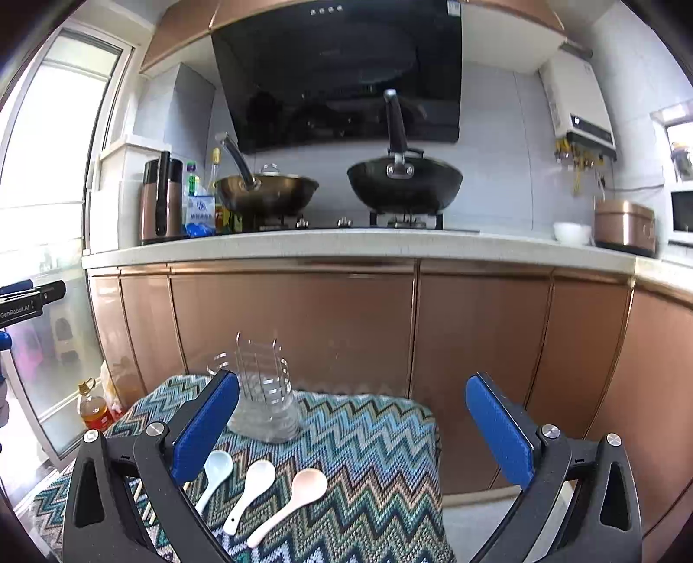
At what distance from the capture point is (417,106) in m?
0.780

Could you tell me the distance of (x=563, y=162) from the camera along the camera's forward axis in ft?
2.720

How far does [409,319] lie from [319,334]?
0.179 m

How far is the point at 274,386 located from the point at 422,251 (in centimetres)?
33.5

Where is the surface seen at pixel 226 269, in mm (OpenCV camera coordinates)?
(-267, -55, 521)

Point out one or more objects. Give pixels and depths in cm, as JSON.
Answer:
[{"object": "brown cabinets", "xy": [303, 324], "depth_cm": 52.6}]

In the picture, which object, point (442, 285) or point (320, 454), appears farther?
point (442, 285)

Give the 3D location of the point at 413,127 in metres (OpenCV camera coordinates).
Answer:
(0.232, -0.641, 0.858)

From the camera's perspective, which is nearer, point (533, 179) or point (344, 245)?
point (344, 245)

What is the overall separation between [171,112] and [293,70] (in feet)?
1.844

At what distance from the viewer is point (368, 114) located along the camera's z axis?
2.740 ft

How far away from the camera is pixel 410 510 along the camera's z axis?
25.6cm

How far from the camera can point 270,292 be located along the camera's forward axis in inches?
20.46

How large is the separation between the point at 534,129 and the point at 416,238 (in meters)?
1.033

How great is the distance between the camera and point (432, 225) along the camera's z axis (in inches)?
30.05

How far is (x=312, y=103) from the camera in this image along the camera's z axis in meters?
0.806

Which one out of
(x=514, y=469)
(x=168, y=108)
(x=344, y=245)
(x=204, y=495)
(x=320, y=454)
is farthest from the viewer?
(x=168, y=108)

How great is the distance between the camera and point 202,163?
3.388 ft
